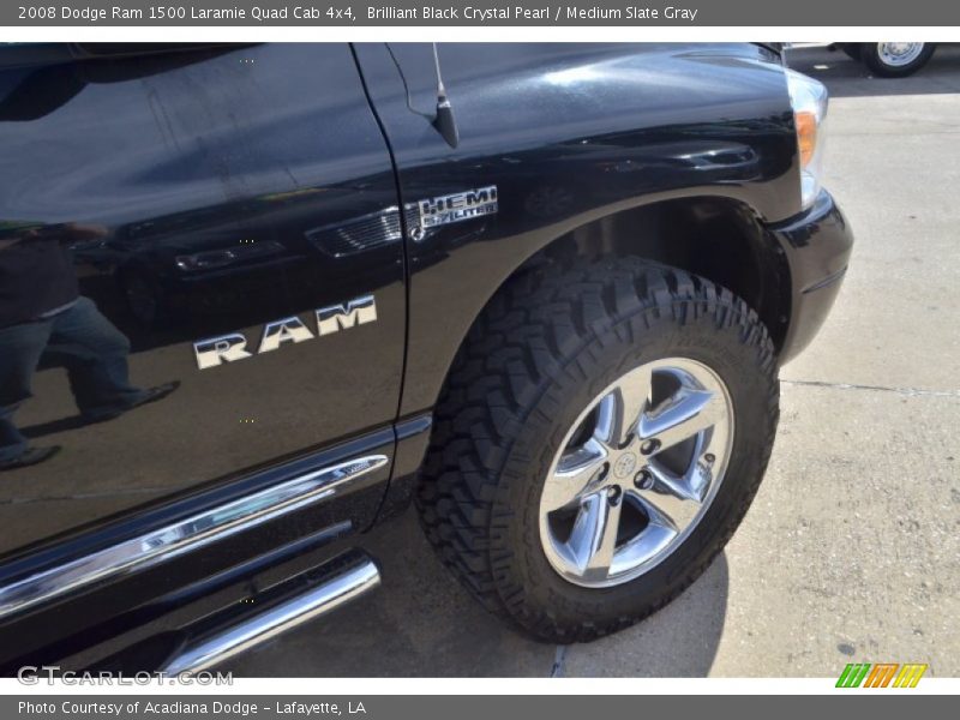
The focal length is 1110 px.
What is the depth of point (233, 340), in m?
1.89
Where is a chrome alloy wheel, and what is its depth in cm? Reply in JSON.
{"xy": [636, 473], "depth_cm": 252.5}
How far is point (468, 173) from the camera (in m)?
2.02
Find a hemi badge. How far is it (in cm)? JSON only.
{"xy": [457, 207], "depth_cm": 201.5}
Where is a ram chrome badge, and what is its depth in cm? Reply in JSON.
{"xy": [287, 331], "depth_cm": 193.8}
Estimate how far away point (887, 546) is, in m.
2.87
